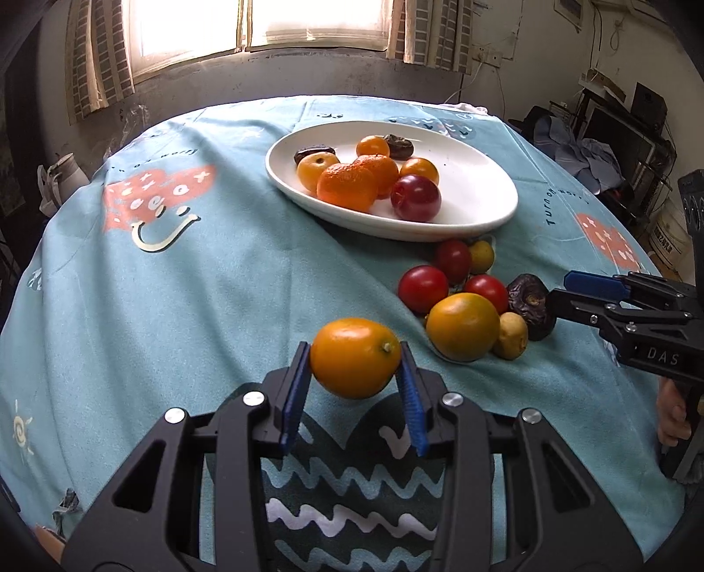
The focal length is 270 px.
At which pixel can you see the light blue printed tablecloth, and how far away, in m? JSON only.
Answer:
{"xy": [176, 286], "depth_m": 0.160}

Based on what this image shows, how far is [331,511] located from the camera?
8.8 centimetres

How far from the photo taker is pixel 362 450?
11.0cm

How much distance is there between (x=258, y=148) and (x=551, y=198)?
1.294 feet

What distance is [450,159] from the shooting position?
31.5cm

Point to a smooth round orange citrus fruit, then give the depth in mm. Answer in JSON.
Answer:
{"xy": [355, 363], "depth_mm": 98}

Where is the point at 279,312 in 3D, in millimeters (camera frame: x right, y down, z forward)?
(-44, 20, 159)

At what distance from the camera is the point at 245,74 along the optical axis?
2.442ft

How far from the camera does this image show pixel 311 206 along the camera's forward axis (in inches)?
7.11

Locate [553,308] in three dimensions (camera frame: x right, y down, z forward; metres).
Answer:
(0.132, 0.019, 0.142)

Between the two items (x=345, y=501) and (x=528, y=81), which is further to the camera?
(x=528, y=81)

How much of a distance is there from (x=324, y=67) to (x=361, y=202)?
97.9 centimetres

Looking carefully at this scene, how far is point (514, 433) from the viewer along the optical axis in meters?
0.062

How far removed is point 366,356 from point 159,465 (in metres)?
0.081

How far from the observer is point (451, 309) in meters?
0.136

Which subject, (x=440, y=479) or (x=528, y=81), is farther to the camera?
(x=528, y=81)

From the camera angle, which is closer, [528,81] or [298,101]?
[298,101]

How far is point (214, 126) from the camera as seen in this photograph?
1.270ft

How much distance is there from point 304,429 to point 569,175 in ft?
2.029
